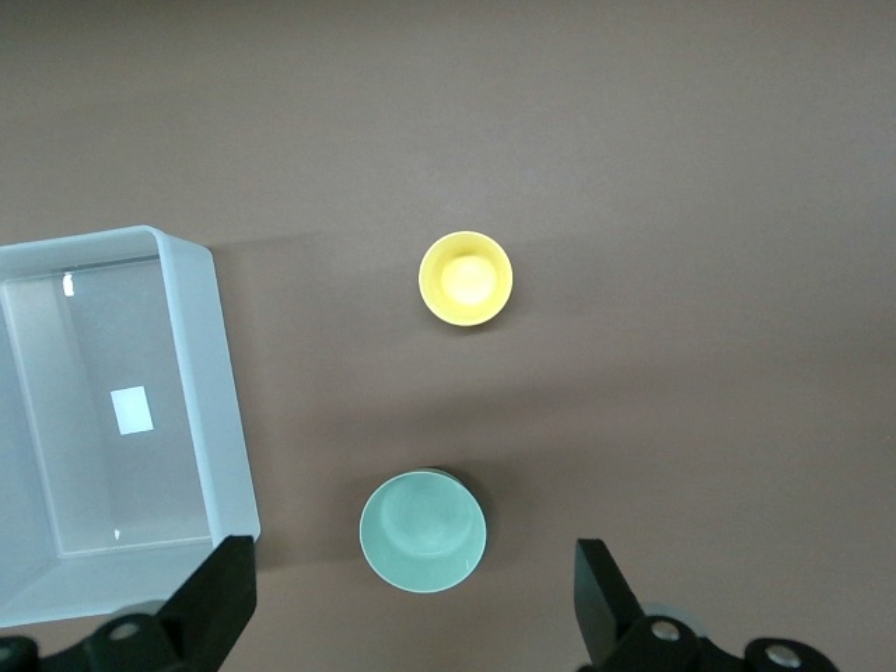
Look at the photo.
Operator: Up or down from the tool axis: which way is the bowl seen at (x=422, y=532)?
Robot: You'd move down.
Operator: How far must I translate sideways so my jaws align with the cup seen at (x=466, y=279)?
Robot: 23 mm to the right, approximately.
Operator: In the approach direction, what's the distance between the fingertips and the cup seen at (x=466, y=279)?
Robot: 346 mm forward.
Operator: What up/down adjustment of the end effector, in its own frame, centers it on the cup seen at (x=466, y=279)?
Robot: You'd move 90 mm up.
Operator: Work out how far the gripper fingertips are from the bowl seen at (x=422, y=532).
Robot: About 411 mm.
